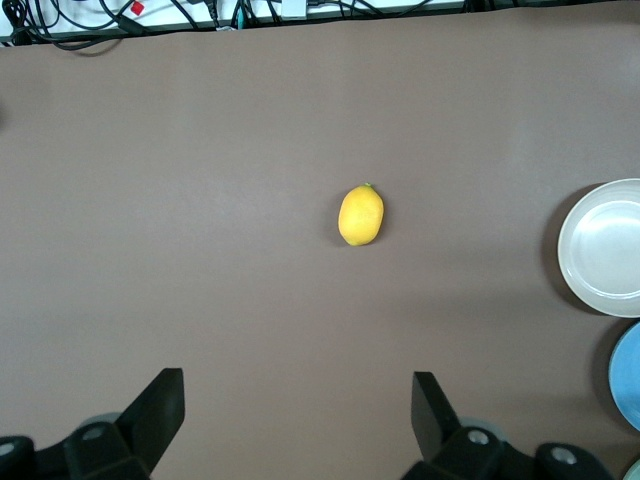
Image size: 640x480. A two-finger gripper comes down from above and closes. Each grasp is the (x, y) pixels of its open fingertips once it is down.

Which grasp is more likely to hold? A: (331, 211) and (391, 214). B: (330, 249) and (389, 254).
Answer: A

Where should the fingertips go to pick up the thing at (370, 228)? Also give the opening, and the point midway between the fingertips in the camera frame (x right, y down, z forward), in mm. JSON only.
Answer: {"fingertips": [[333, 209], [388, 220]], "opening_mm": 81, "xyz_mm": [56, -43, 572]}

